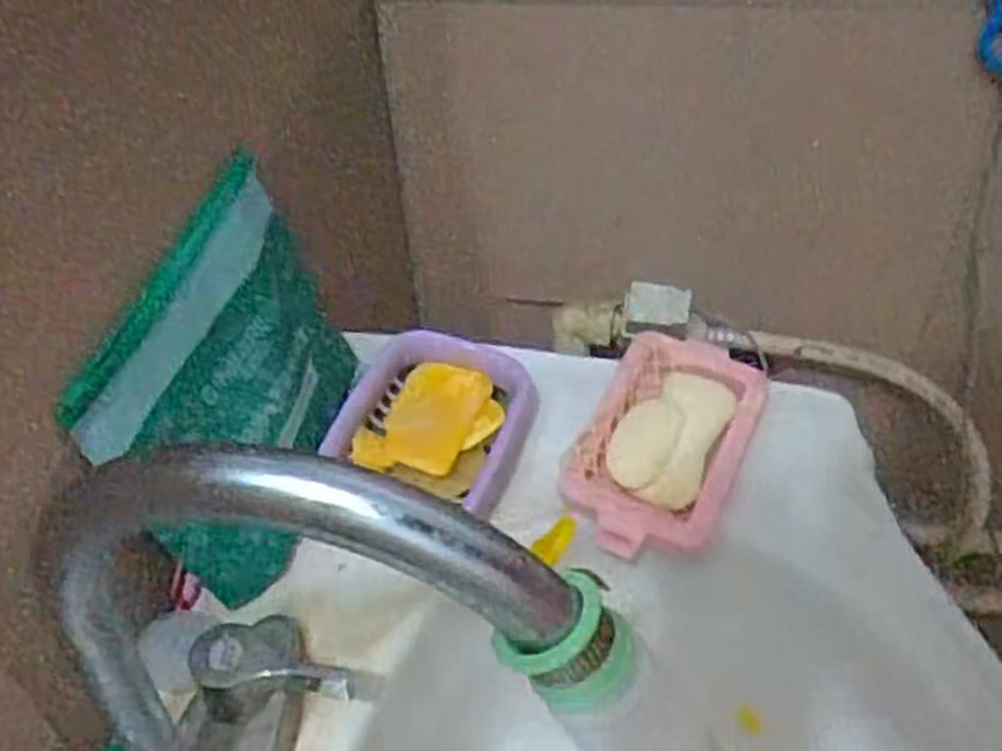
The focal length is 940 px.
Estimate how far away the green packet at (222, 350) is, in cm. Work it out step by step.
Edge pixels: (242, 153), (228, 605)
True size ≈ 21.7 cm
Size in the image = √((242 - 228)² + (605 - 153)²) = 452 px
Distance = focal length × true size / size in the image = 940 × 21.7 / 452 = 45.1 cm
